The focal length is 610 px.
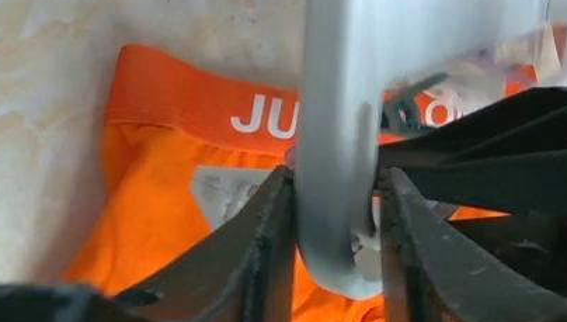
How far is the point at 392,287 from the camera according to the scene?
12.1 centimetres

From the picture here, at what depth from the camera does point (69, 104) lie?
9.07 inches

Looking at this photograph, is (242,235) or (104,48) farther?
(104,48)

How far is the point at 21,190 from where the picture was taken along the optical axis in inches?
8.92

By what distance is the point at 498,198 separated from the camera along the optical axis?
15.5 cm

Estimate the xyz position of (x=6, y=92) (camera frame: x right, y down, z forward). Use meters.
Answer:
(-0.095, -0.024, 0.216)

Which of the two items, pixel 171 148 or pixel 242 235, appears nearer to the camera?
pixel 242 235

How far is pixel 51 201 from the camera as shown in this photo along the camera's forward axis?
0.765 feet

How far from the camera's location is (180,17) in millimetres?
250

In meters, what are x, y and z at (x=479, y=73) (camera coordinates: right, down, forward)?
(0.122, -0.054, 0.367)

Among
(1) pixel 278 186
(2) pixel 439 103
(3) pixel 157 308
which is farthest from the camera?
(2) pixel 439 103

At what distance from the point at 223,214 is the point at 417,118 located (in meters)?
0.135

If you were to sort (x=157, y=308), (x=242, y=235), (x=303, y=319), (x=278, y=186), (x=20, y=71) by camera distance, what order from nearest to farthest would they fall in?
(x=157, y=308) → (x=242, y=235) → (x=278, y=186) → (x=20, y=71) → (x=303, y=319)

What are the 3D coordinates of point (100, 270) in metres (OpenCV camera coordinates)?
(-0.064, 0.038, 0.225)

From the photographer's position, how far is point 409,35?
0.139 m

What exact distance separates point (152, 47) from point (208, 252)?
0.165 metres

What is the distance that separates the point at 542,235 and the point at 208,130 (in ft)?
0.438

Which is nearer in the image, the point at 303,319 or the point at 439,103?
the point at 303,319

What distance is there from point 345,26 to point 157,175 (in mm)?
134

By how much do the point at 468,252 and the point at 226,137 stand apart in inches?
6.92

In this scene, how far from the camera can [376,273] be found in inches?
5.71

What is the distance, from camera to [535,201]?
0.488ft

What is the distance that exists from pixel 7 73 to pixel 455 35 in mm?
152
